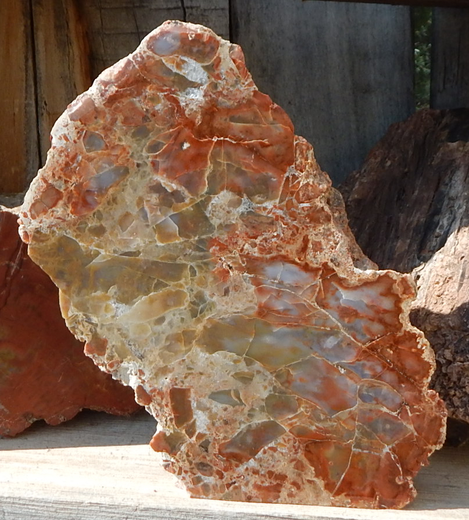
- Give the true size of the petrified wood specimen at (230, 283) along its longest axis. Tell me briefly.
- My estimate is 240 mm.
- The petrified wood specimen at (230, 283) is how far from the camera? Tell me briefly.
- Looks like 502 mm.
